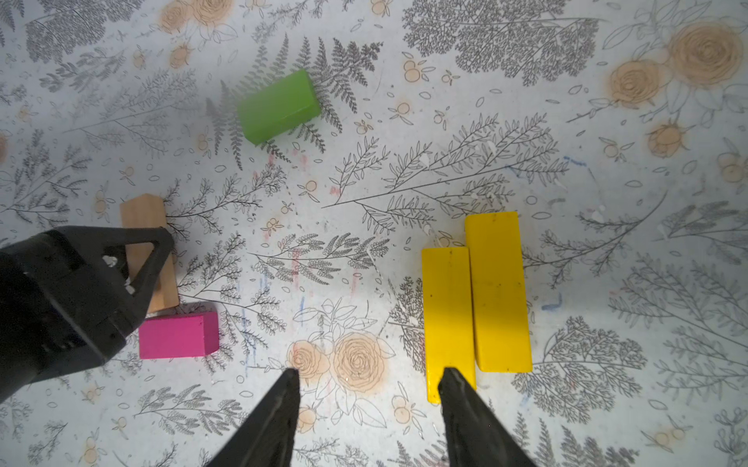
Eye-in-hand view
In the wrist camera image, the vertical offset of the green block @ x=277, y=107 from the gripper's pointing line is 3 inches up.
Taken left-right from the claw, the green block @ x=277, y=107 is located 3 inches left.
Distance from the fingertips to the pink block @ x=178, y=336: 7 inches.
The axial distance from the jaws to the tan block @ x=143, y=218 is 5 inches.
The left/right gap between the gripper fingers and the tan block @ x=143, y=218 measures 7 inches left.
Looking down the gripper's axis, the fingertips are behind the green block @ x=277, y=107 by 6 inches.
